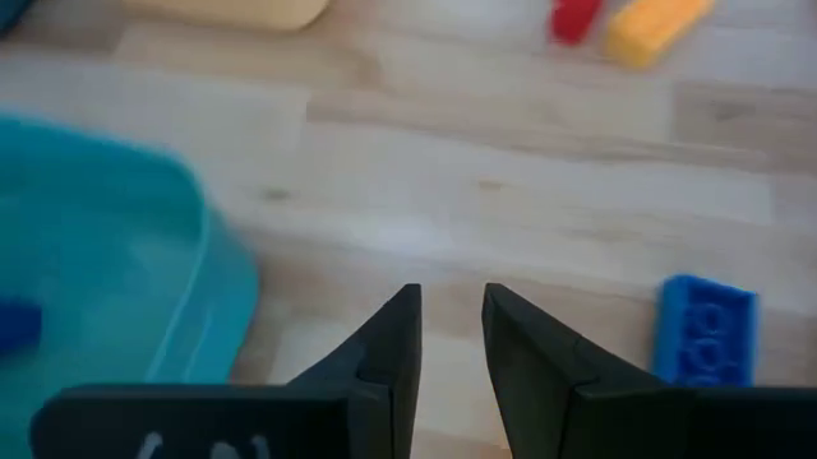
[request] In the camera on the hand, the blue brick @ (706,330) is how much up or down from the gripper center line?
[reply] Down: 0.053 metres
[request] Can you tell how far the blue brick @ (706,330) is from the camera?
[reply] 0.188 metres
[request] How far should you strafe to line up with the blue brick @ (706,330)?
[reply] Right: 0.123 metres
